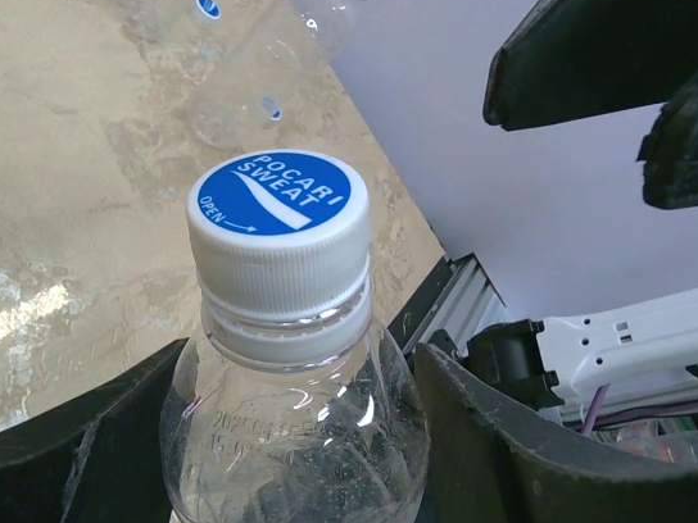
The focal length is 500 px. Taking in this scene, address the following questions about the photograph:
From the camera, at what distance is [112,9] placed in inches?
17.22

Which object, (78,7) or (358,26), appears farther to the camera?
(358,26)

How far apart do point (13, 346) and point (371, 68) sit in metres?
0.588

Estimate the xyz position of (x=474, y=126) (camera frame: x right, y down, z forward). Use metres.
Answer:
(0.169, -0.183, 0.686)

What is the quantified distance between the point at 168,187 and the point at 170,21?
0.163 m

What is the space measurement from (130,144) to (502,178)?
49.3 centimetres

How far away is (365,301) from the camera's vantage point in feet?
0.298

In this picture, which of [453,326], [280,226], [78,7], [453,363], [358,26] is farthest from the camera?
[358,26]

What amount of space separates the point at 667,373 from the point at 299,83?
612 mm

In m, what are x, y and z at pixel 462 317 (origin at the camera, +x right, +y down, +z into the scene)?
(0.152, 0.075, 0.677)

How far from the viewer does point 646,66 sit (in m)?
0.108

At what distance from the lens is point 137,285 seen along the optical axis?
0.353 metres

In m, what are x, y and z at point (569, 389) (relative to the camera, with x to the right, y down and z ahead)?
(0.181, 0.105, 0.413)

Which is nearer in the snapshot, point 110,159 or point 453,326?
point 110,159

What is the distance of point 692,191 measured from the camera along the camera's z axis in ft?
0.228

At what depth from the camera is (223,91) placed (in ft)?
1.398

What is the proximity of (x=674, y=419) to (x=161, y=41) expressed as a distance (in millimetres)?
811

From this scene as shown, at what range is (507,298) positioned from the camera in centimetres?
77.9

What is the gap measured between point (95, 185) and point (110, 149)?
38 millimetres

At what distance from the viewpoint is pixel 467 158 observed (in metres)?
0.709

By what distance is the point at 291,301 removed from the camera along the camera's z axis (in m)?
0.077

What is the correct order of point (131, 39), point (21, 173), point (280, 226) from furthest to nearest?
point (131, 39) → point (21, 173) → point (280, 226)

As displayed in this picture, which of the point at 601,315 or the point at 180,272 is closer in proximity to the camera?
the point at 180,272
